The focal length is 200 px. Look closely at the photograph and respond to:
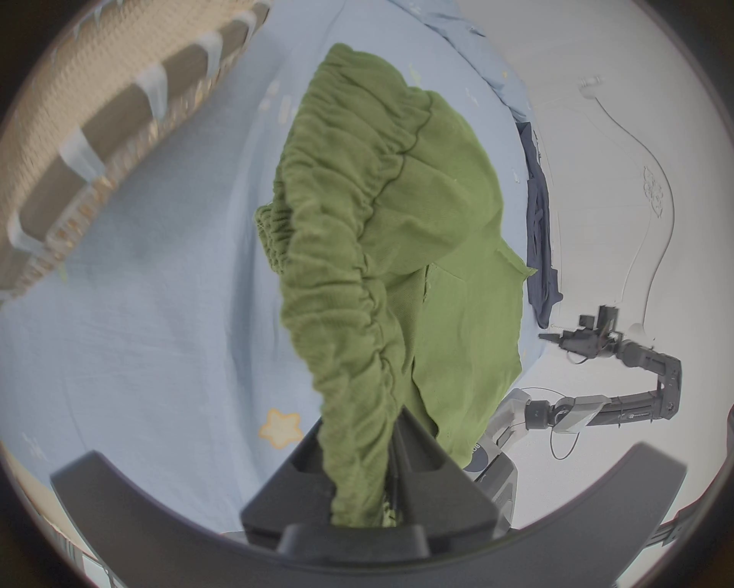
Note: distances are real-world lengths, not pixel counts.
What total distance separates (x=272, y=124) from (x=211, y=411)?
20.2 centimetres

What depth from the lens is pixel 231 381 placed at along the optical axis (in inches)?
4.21

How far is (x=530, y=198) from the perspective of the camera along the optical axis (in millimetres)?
454

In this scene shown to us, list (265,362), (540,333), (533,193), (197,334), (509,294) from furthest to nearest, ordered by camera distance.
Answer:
(540,333), (533,193), (509,294), (265,362), (197,334)

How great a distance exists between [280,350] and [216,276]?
64 mm

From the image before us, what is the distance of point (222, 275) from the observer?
0.103 m

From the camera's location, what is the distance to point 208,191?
9.3cm

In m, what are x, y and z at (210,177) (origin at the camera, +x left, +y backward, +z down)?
(0.097, -0.092, -0.073)

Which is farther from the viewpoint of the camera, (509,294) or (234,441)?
(509,294)

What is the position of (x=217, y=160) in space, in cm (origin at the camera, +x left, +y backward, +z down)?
(9.5, -9.2, -8.5)

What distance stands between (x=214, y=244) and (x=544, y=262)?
2.680 ft

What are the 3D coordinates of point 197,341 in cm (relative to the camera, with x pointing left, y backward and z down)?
(10.4, -9.6, 2.9)

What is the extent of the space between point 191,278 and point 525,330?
26.13 inches

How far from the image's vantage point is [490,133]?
31.5cm

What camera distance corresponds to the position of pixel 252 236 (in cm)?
11.1

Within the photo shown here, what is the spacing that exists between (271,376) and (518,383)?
2.254 ft

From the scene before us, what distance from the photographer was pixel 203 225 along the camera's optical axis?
9.4 centimetres

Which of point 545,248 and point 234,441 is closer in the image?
point 234,441

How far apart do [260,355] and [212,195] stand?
107mm

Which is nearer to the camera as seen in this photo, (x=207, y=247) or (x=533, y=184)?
(x=207, y=247)

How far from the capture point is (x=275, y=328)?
0.124 m

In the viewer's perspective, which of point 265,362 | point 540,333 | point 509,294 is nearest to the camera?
point 265,362

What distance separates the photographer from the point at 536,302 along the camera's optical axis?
0.489 meters
